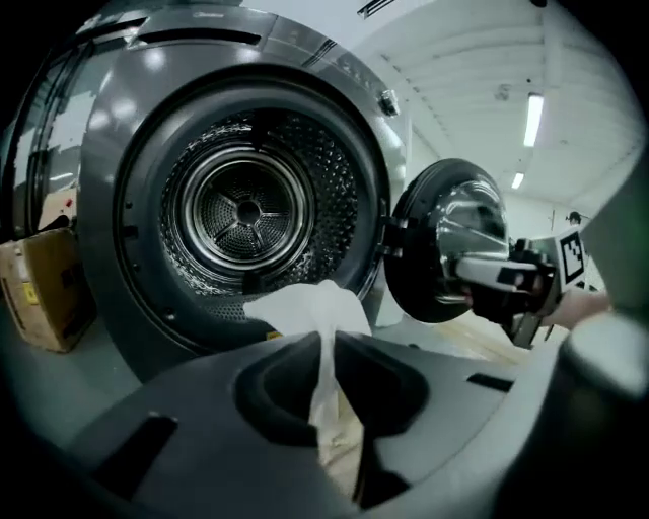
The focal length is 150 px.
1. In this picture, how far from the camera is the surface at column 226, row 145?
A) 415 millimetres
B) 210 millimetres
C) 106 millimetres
A
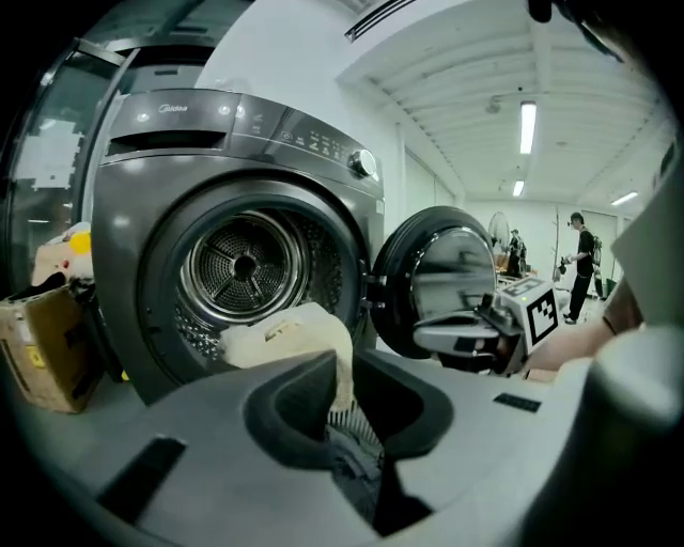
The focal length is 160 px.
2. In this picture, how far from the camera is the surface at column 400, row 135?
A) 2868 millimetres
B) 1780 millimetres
B
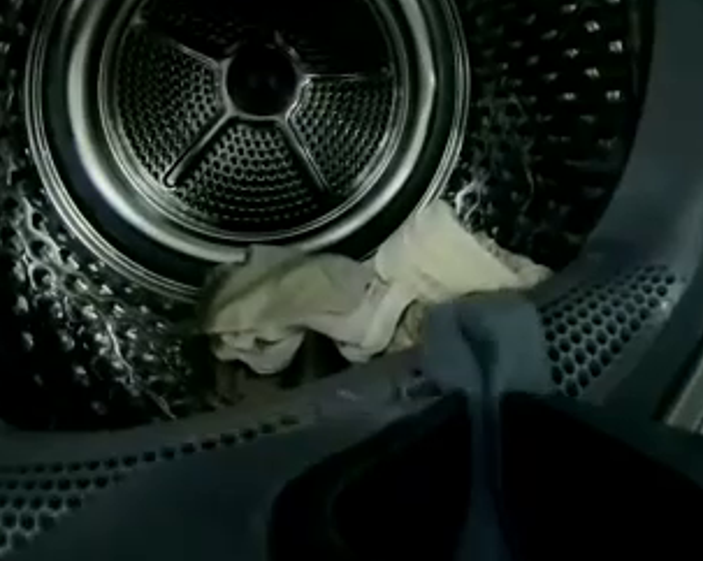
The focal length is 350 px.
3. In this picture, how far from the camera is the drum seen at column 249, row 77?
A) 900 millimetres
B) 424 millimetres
B
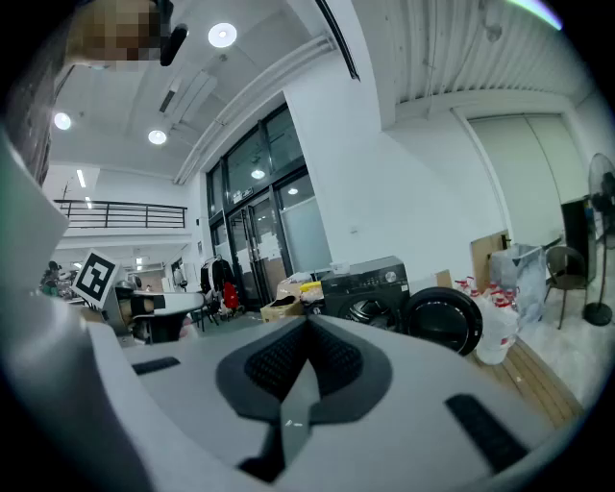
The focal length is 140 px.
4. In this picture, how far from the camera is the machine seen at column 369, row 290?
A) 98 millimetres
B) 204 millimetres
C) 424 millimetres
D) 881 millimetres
D
